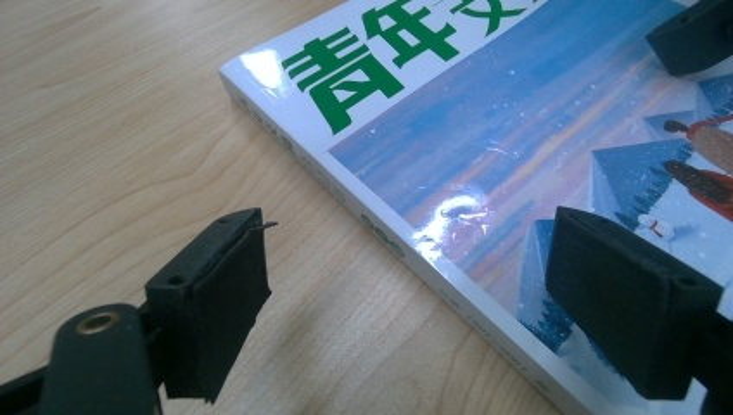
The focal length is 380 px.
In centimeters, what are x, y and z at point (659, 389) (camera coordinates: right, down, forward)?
(5.0, 3.1, 6.3)

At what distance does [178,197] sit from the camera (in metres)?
0.150

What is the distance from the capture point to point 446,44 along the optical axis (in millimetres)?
169

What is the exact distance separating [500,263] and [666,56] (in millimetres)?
114

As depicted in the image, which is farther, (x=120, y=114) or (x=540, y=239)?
(x=120, y=114)

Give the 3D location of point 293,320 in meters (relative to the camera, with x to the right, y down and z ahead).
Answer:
(-0.024, 0.037, 0.122)

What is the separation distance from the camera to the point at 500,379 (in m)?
0.110

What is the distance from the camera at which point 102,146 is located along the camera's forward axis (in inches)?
6.61

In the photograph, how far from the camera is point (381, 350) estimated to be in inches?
4.57

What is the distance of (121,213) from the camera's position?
148 millimetres

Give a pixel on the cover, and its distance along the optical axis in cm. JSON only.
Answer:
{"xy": [483, 147], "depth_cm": 13.6}

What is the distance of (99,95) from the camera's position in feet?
0.611

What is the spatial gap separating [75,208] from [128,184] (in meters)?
0.022

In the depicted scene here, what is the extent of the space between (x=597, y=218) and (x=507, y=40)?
4.60 inches

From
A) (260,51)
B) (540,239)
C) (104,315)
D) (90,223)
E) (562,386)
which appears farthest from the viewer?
(260,51)

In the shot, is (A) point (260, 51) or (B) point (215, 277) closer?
(B) point (215, 277)

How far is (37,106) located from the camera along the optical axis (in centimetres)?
18.4

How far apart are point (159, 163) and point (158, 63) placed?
0.073 m
